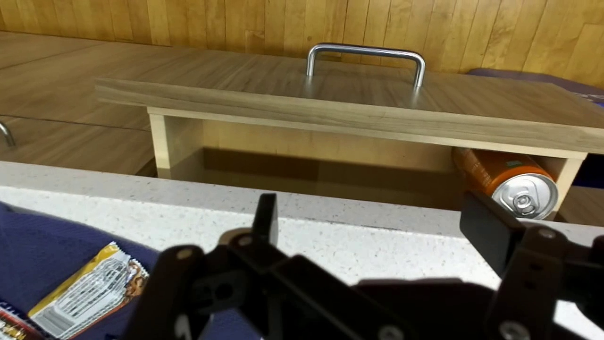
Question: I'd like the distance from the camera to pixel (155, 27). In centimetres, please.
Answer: Close to 103.8 centimetres.

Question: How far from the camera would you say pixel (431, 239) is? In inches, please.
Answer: It's roughly 10.0 inches from the lens.

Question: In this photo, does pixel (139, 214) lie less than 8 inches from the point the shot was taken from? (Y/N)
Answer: N.

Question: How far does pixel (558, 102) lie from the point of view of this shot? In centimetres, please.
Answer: Its depth is about 31.2 centimetres.

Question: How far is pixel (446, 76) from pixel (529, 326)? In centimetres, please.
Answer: Around 34.5 centimetres, point to point.

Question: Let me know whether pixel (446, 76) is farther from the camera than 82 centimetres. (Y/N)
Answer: N.

